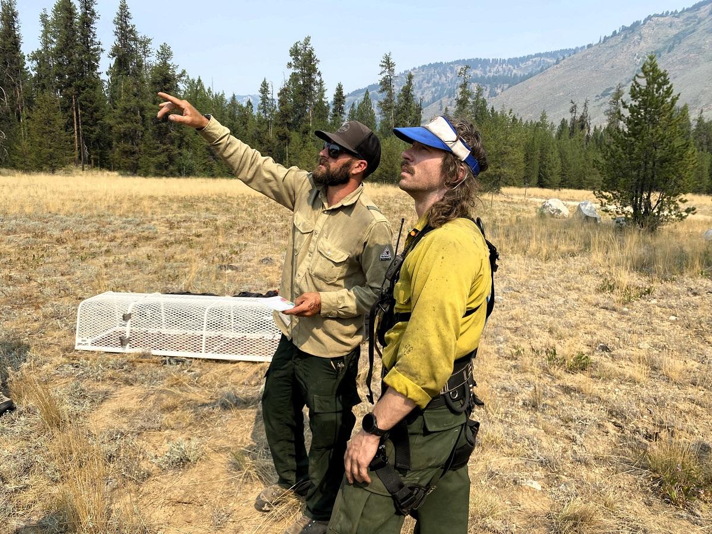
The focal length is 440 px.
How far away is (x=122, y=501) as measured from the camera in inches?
110

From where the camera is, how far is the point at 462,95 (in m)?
47.2

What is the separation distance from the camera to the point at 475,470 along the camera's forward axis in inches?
126

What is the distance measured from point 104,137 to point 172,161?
30.6 feet

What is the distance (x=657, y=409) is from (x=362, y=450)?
3.80 m

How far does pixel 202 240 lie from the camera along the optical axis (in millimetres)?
11641

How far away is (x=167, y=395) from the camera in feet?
13.8

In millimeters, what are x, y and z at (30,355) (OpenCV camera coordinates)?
(-3599, 981, 4812)

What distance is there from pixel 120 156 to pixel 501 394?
40.7 m

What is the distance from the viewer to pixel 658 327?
19.7ft

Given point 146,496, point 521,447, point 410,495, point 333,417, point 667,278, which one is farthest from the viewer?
point 667,278

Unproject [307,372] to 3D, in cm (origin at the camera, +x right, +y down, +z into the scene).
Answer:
(-27, 59, 243)

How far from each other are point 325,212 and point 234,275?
627 cm

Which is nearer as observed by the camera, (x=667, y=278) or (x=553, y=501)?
(x=553, y=501)

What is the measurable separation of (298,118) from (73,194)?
32912 mm

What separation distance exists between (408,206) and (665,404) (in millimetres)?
18109

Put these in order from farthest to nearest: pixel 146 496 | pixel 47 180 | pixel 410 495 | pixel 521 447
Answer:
pixel 47 180 → pixel 521 447 → pixel 146 496 → pixel 410 495

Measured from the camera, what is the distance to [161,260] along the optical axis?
9305 mm

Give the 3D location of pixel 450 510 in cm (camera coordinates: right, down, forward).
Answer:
(36, 94, 169)

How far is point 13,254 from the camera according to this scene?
9094 mm

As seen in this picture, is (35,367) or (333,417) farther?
(35,367)

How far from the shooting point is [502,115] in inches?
1538

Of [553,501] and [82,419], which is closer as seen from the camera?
[553,501]
